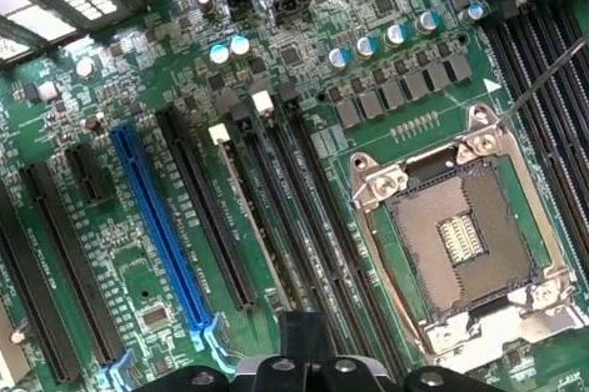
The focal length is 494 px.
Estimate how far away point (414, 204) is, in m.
0.211
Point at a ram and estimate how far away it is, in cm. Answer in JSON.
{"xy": [247, 214], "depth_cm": 21.1}
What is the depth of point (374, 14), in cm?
21.3
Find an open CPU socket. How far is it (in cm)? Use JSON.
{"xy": [467, 240], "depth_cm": 21.3}
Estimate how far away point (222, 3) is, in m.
0.212
